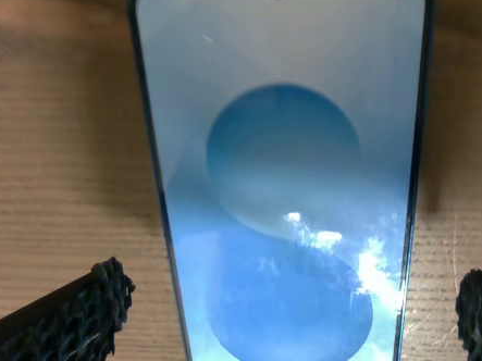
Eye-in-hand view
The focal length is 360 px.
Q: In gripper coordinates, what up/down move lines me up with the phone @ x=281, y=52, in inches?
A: 2.3 in up
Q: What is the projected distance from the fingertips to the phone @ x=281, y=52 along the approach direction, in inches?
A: 0.9 in
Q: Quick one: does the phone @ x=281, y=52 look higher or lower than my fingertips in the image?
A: higher
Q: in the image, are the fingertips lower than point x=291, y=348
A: no
